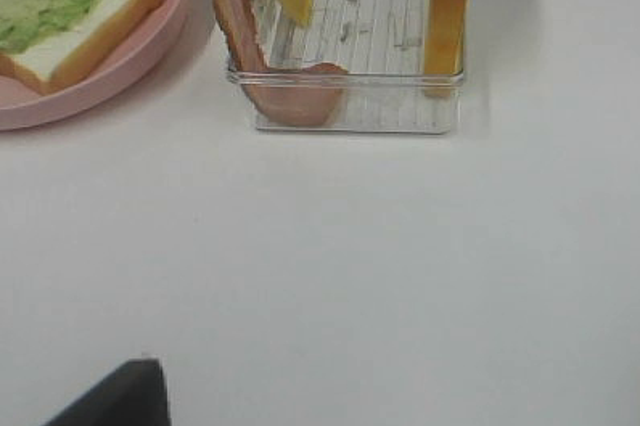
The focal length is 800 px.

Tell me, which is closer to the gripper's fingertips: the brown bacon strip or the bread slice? brown bacon strip
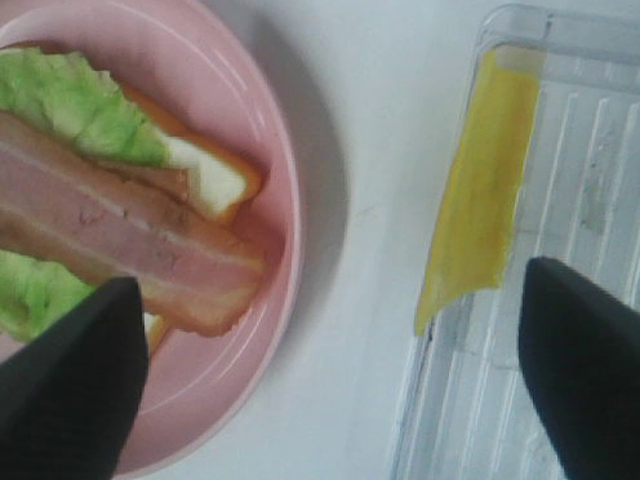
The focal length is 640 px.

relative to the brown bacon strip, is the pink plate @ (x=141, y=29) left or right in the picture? right
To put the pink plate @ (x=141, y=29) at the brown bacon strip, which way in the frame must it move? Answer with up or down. down
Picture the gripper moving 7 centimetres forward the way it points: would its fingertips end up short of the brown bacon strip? Yes
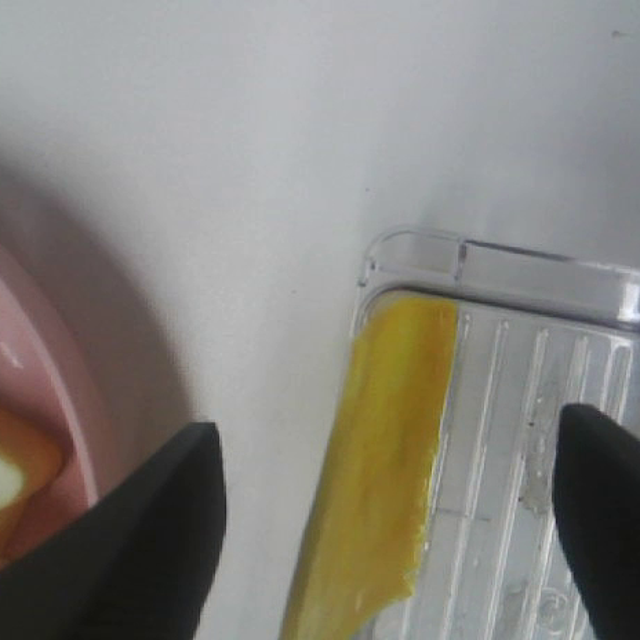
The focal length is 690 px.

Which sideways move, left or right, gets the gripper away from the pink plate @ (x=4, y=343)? right
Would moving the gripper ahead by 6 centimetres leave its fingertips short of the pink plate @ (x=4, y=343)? Yes
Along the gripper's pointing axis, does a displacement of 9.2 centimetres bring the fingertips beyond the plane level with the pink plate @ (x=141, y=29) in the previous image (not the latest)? No
